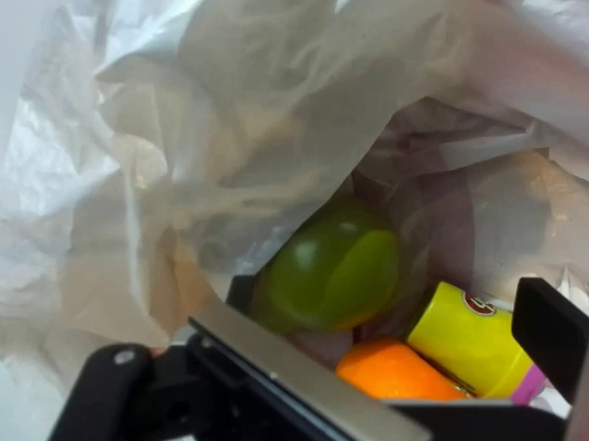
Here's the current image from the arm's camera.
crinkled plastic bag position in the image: (x=281, y=119)
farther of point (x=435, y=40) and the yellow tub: the yellow tub
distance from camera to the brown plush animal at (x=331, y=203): can't see any brown plush animal
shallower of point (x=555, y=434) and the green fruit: point (x=555, y=434)
